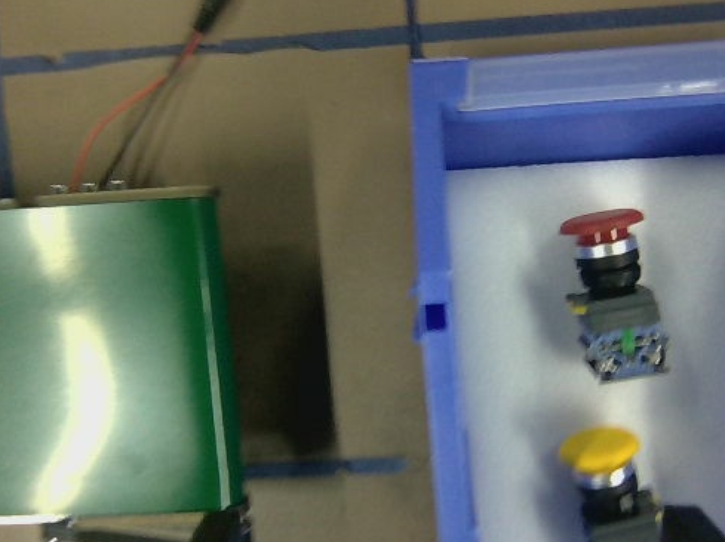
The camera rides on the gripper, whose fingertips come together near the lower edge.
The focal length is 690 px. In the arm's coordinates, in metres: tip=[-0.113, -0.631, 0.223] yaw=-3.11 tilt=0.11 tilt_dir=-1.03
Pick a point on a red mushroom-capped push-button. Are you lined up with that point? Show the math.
Red mushroom-capped push-button: at (607, 225)
Going straight down, the gripper lands at: (444, 431)
Gap right in the picture ≈ 0.076 m
Gap up in the picture ≈ 0.077 m
Picture right, in the arm's axes = (cos(yaw), sin(yaw)) = (cos(-3.11), sin(-3.11)) = (-1.000, -0.032)
Picture up, in the arm's axes = (-sin(yaw), cos(yaw)) = (0.032, -1.000)
Move = gap right × picture right + gap up × picture up = 0.076 × (-1.000, -0.032) + 0.077 × (0.032, -1.000) = (-0.074, -0.079) m
Target = tip + move = (-0.113, -0.631) + (-0.074, -0.079) = (-0.187, -0.710) m
Distance to move = √((-0.074)² + (-0.079)²) = 0.108 m
Lined up (within 0.02 m)? 0.108 ≥ 0.02, so no
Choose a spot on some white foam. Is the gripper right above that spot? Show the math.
White foam: at (718, 424)
Going straight down, the gripper lands at: (444, 431)
Gap right in the picture ≈ 0.140 m
Gap up in the picture ≈ -0.024 m
Picture right, in the arm's axes = (cos(yaw), sin(yaw)) = (cos(-3.11), sin(-3.11)) = (-1.000, -0.032)
Picture up, in the arm's axes = (-sin(yaw), cos(yaw)) = (0.032, -1.000)
Move = gap right × picture right + gap up × picture up = 0.140 × (-1.000, -0.032) + (-0.024) × (0.032, -1.000) = (-0.141, 0.020) m
Target = tip + move = (-0.113, -0.631) + (-0.141, 0.020) = (-0.254, -0.611) m
Distance to move = √((-0.141)² + 0.020²) = 0.142 m
Lined up (within 0.02 m)? 0.142 ≥ 0.02, so no
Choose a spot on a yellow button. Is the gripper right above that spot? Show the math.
Yellow button: at (596, 450)
Going straight down, the gripper lands at: (444, 431)
Gap right in the picture ≈ 0.073 m
Gap up in the picture ≈ -0.030 m
Picture right, in the arm's axes = (cos(yaw), sin(yaw)) = (cos(-3.11), sin(-3.11)) = (-1.000, -0.032)
Picture up, in the arm's axes = (-sin(yaw), cos(yaw)) = (0.032, -1.000)
Move = gap right × picture right + gap up × picture up = 0.073 × (-1.000, -0.032) + (-0.030) × (0.032, -1.000) = (-0.074, 0.028) m
Target = tip + move = (-0.113, -0.631) + (-0.074, 0.028) = (-0.187, -0.603) m
Distance to move = √((-0.074)² + 0.028²) = 0.079 m
Lined up (within 0.02 m)? 0.079 ≥ 0.02, so no
